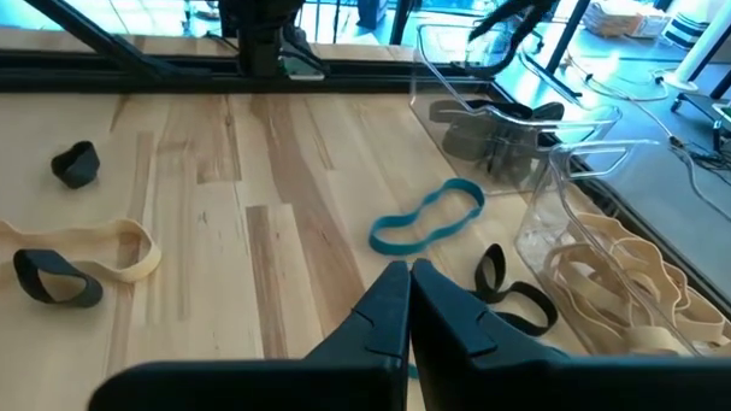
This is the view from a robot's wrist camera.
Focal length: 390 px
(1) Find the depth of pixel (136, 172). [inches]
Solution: 15.4 inches
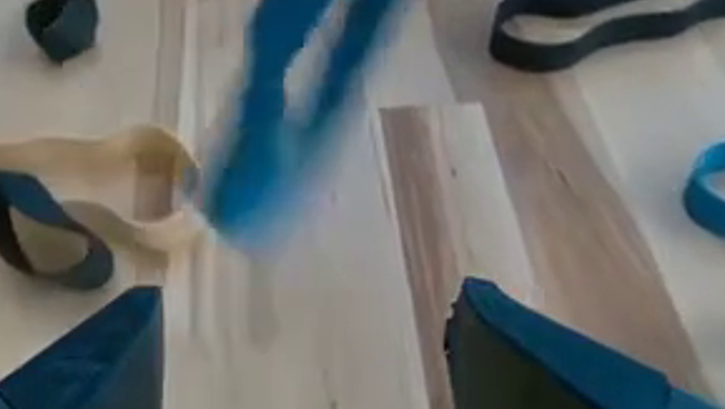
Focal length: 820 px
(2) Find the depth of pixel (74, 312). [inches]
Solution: 11.0 inches
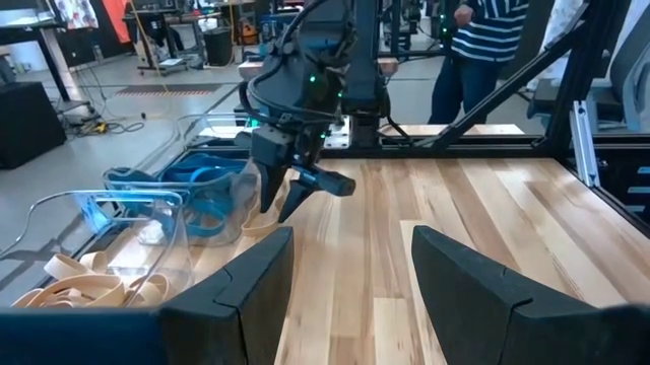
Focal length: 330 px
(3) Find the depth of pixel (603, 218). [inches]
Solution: 18.2 inches
